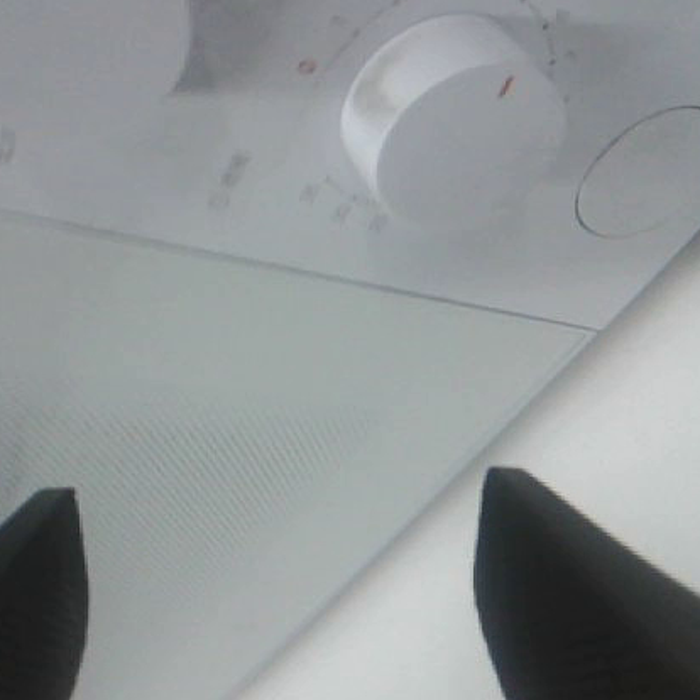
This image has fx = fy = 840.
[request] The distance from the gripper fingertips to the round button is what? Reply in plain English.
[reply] The separation between the fingertips and the round button measures 0.127m.
